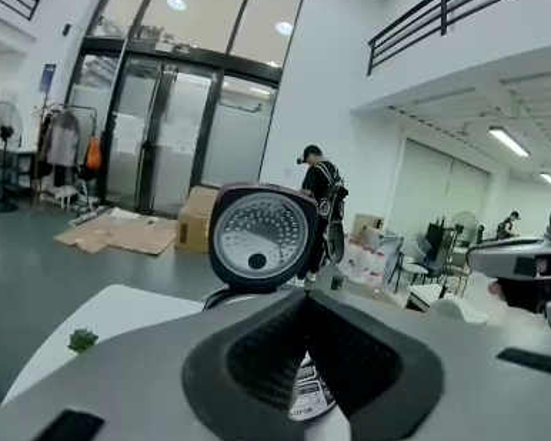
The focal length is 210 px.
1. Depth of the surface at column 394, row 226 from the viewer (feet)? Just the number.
12.2
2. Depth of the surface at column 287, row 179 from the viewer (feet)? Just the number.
10.4
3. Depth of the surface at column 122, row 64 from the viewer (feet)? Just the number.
8.2
